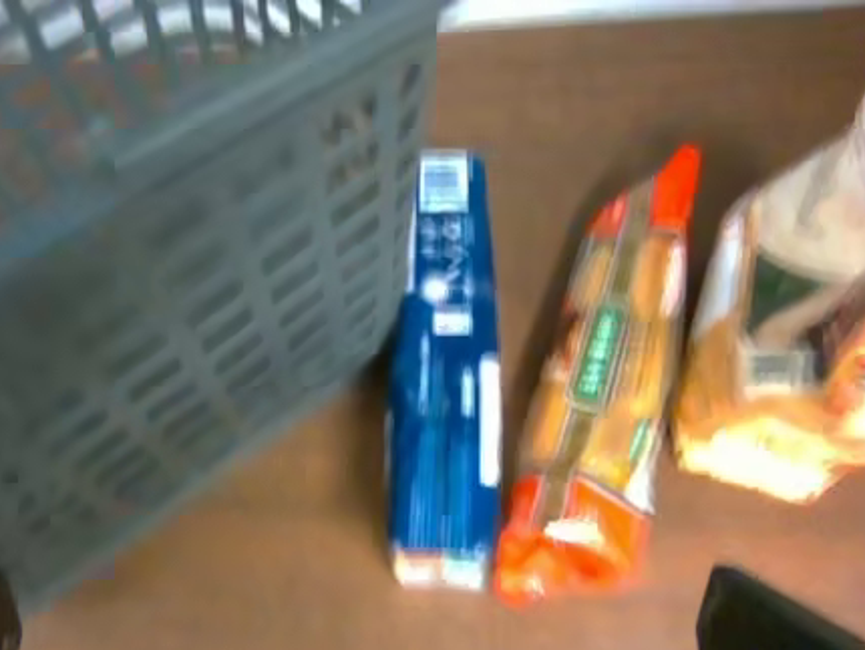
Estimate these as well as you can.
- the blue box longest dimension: 11.0 in
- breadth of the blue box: 2.4 in
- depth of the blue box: 14.7 in
